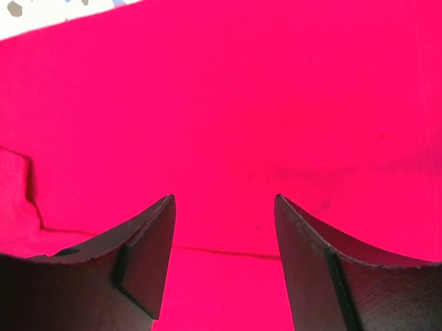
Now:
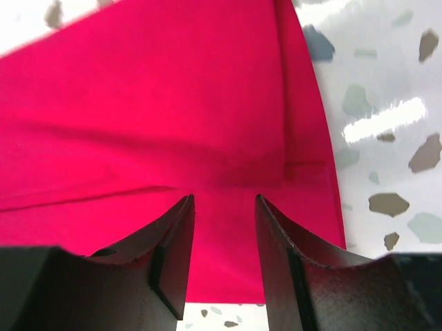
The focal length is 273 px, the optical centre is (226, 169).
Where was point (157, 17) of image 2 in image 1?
[369, 150]
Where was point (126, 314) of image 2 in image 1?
on the gripper
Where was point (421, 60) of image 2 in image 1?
out of view
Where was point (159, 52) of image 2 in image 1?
[357, 171]
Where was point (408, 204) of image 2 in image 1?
out of view
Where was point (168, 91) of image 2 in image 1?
[349, 198]
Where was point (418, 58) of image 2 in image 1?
out of view
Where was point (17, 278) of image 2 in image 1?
on the gripper
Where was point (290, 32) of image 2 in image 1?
out of view
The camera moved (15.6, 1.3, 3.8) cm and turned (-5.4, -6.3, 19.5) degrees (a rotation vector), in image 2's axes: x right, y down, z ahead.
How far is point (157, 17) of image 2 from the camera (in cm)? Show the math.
In image 1: (369, 150)
Lens distortion: small
With the camera's turn undone = (369, 150) rotated by (5.4, 6.3, -19.5) degrees = (392, 66)
Parallax in x = 392 - 157 = 235 px
Pixels from centre = 392 - 226 = 166 px
Depth = (focal length * move right - pixels from centre * move ahead) / parallax = (273 * 15.6 - 166 * 3.8) / 235 = (4258.8 - 630.8) / 235 = 3628 / 235 = 15.4 cm
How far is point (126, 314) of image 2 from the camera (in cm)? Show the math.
In image 1: it moves with the camera, so can't triangulate
Depth ≈ 5.8 cm
